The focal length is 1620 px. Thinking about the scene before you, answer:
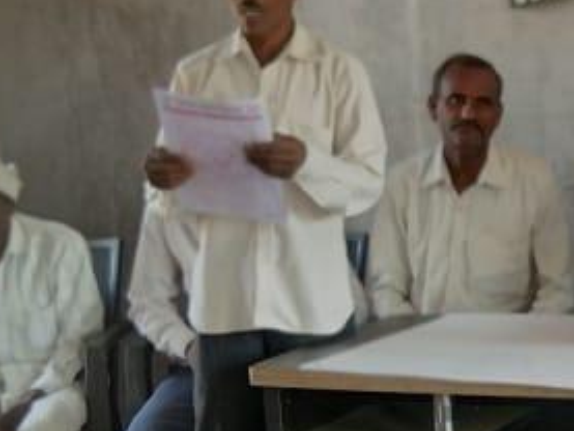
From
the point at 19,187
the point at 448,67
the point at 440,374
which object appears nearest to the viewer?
the point at 440,374

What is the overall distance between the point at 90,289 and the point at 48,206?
72 centimetres

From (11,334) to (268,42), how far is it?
1.48 meters

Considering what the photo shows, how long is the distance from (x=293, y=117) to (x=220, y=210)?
240 millimetres

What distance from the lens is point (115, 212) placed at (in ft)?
16.6

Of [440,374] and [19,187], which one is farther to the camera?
[19,187]

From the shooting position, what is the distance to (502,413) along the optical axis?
3.19m

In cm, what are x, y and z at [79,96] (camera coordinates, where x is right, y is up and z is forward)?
(-60, 35, 505)

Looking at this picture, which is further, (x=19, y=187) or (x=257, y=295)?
(x=19, y=187)

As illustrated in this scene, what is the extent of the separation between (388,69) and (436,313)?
0.92m

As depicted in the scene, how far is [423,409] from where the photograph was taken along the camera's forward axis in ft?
10.7

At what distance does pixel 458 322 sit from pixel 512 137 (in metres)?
0.98

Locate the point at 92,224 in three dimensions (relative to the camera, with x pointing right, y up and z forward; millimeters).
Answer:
(-574, -30, 5097)

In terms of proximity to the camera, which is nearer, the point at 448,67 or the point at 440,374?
the point at 440,374

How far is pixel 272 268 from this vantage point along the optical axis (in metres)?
3.31

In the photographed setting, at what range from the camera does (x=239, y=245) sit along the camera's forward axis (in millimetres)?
3317

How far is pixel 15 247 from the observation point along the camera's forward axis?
14.8ft

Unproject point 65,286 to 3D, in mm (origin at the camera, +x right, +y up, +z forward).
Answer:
(-575, -192, 4491)

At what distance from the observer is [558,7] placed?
166 inches

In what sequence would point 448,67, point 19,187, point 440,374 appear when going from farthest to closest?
1. point 19,187
2. point 448,67
3. point 440,374

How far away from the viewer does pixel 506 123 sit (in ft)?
14.3

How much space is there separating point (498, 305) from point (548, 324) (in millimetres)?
614

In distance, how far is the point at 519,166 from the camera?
3.96 meters
